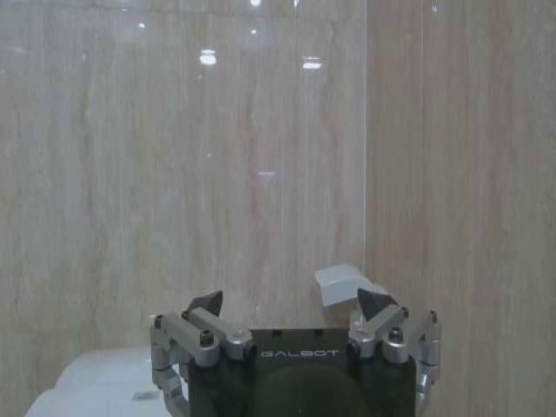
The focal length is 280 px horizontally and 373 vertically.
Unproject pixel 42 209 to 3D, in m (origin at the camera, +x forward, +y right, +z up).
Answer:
(0.678, -0.576, 0.002)

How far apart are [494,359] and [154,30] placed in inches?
32.38

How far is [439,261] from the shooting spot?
1.500 ft

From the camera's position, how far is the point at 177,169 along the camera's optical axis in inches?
27.52

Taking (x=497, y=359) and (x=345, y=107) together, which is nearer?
(x=497, y=359)

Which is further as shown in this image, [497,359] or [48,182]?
[48,182]

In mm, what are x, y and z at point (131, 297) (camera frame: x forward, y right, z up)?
(697, -369, -161)

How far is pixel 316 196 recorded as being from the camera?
28.75 inches

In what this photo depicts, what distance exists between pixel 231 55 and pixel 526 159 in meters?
0.612

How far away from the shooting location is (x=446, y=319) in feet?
1.435

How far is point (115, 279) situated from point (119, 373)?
21.3cm

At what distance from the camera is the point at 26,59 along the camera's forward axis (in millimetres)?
671

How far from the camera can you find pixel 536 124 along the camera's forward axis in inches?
11.97

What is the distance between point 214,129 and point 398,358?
64.4cm

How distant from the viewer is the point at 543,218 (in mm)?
295

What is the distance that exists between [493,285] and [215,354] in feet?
1.232

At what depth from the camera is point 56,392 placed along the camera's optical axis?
1.592ft

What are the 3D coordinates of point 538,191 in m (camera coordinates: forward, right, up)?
(0.301, 0.278, 0.015)

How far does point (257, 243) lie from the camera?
28.33 inches

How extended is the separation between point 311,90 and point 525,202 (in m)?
0.508

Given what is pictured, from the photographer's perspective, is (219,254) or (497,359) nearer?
(497,359)
